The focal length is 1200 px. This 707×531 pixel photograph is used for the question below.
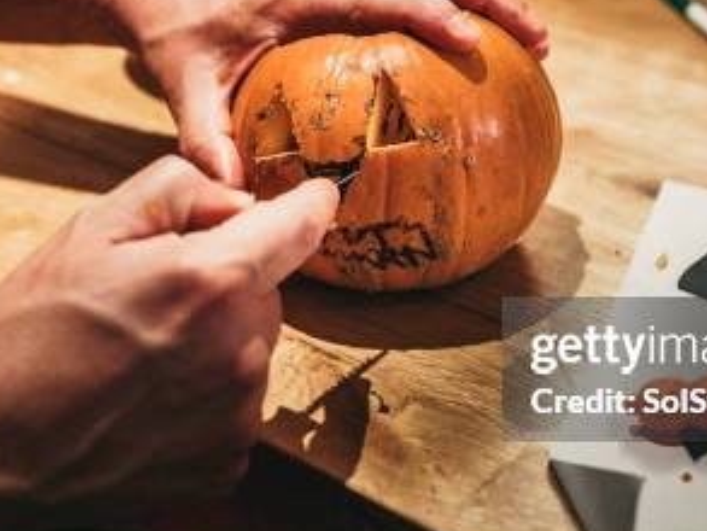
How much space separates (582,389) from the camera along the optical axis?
824mm

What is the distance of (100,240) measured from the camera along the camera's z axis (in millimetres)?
744

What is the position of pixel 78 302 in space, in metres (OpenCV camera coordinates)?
(-0.16, 0.02, 0.72)

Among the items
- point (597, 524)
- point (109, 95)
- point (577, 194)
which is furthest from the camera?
point (109, 95)

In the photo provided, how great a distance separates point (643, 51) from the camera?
1282 millimetres

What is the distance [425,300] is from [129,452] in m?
0.28

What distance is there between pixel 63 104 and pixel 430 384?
1.98 ft

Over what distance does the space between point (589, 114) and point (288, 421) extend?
513 millimetres

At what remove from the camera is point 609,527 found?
71 cm

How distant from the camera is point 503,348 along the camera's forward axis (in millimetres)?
872

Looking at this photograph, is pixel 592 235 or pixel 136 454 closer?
pixel 136 454

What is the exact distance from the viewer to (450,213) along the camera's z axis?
2.85ft

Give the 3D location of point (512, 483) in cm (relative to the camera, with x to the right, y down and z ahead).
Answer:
(10, 14, 75)

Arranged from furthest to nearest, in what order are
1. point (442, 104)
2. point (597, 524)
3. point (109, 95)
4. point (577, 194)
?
point (109, 95)
point (577, 194)
point (442, 104)
point (597, 524)

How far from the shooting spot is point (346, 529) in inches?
30.7

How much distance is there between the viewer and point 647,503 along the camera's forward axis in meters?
0.72

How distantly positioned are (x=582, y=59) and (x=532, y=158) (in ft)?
1.36

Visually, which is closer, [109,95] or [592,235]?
[592,235]

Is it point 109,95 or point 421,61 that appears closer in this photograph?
point 421,61

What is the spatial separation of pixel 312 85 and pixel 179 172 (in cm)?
14

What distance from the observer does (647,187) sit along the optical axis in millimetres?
1052

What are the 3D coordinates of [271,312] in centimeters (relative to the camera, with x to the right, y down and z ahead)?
(-5, 3, 77)

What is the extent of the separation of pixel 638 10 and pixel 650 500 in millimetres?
798
